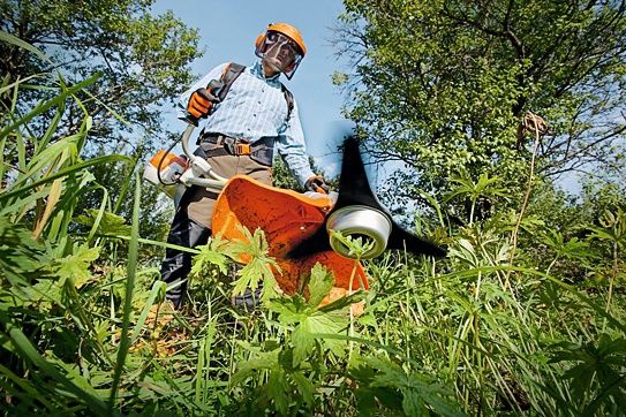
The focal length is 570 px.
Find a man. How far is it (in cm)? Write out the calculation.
Pixel: (240, 141)
Edge pixels: (171, 300), (291, 25)
Apparent size = √((291 − 171)² + (300 − 25)²) = 300 px
Real size ≈ 169.3 cm
Distance from the camera = focal length × real size ÷ apparent size = 570 × 169.3 ÷ 300 = 321.7 cm
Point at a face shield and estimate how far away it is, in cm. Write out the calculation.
Pixel: (280, 53)
Edge pixels: (264, 38), (295, 68)
Apparent size = √((295 − 264)² + (68 − 38)²) = 43 px
Real size ≈ 25.5 cm
Distance from the camera = focal length × real size ÷ apparent size = 570 × 25.5 ÷ 43 = 338.0 cm
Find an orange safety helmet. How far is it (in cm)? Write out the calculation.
Pixel: (288, 35)
Edge pixels: (265, 29), (301, 58)
Apparent size = √((301 − 265)² + (58 − 29)²) = 46 px
Real size ≈ 26.9 cm
Distance from the camera = focal length × real size ÷ apparent size = 570 × 26.9 ÷ 46 = 333.3 cm
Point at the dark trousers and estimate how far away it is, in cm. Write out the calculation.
Pixel: (201, 220)
Edge pixels: (166, 296), (236, 156)
Apparent size = √((236 − 166)² + (296 − 156)²) = 157 px
Real size ≈ 81.5 cm
Distance from the camera = focal length × real size ÷ apparent size = 570 × 81.5 ÷ 157 = 295.9 cm
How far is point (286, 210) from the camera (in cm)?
227.9
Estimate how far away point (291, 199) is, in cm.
225.0
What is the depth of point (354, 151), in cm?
197.5
